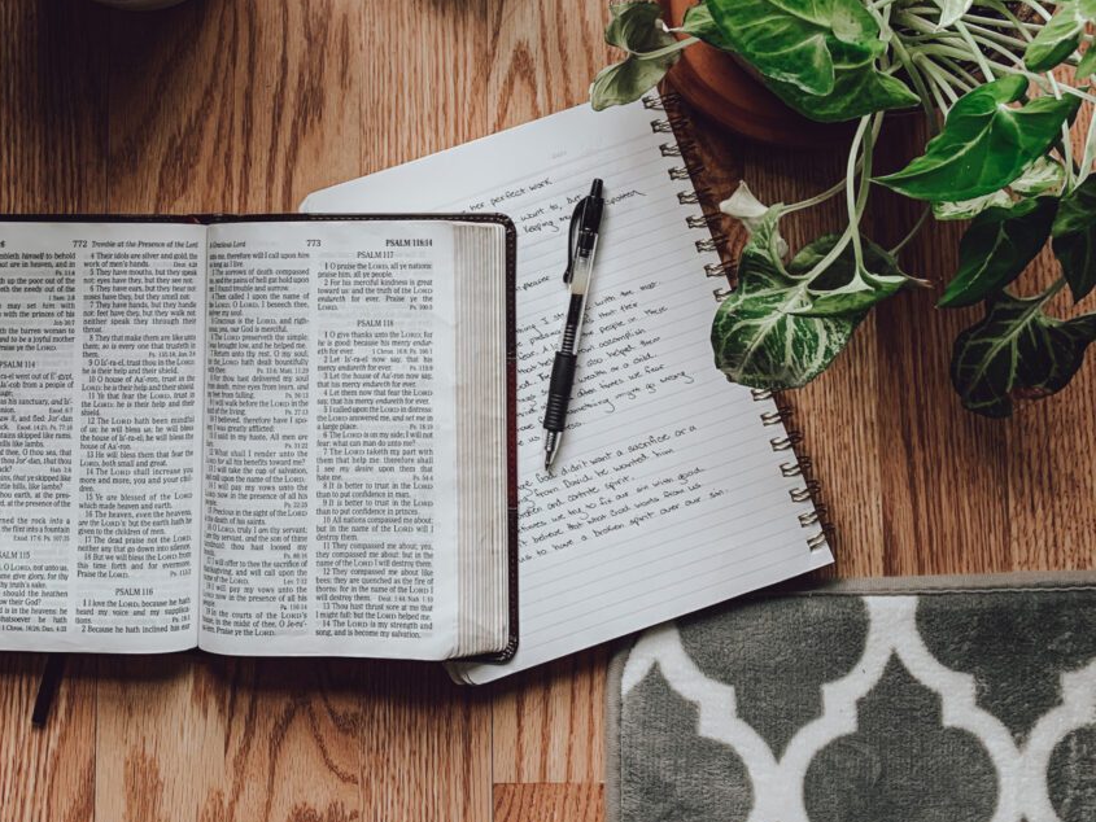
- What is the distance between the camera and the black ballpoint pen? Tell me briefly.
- That's 942 mm.
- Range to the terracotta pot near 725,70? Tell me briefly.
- It's about 880 mm away.
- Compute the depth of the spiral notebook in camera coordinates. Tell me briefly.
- The camera is 946 mm from the spiral notebook.
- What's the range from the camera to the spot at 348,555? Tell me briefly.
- Close to 939 mm.
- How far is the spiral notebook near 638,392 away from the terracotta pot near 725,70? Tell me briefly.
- It's about 167 mm.
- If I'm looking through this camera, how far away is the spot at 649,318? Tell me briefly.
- It's 947 mm away.
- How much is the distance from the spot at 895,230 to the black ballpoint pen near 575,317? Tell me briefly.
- Somewhere around 164 mm.
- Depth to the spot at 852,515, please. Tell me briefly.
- Estimated at 951 mm.
